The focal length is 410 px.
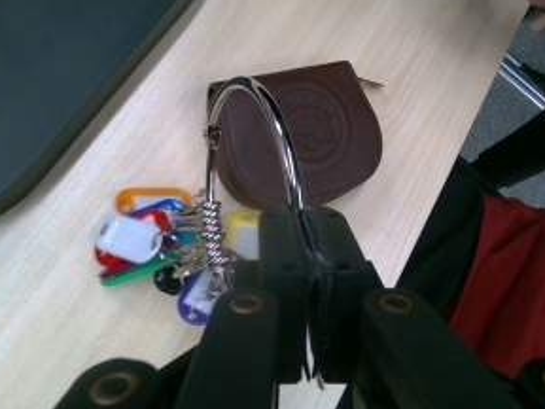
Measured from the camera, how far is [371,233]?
0.289 metres

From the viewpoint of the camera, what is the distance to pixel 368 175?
0.265m

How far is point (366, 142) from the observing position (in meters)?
0.267

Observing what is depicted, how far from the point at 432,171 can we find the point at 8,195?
277mm

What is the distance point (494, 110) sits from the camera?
49.95 inches

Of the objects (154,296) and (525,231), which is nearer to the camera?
(154,296)

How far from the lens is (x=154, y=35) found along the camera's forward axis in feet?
0.789

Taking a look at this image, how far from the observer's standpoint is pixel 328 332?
0.081 meters

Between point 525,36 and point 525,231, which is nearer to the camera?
point 525,231

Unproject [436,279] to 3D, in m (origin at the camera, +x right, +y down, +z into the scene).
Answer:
(0.139, 0.064, 0.352)

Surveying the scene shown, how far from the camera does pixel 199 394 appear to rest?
0.051 m

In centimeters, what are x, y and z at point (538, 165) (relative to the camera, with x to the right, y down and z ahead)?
(31.8, -4.6, 50.0)

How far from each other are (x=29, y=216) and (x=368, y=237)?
21.1 cm

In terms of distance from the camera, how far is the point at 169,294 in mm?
233

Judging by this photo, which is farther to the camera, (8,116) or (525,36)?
(525,36)

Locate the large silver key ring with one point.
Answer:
[254,142]

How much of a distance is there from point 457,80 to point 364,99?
113mm

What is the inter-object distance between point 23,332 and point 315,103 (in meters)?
0.210
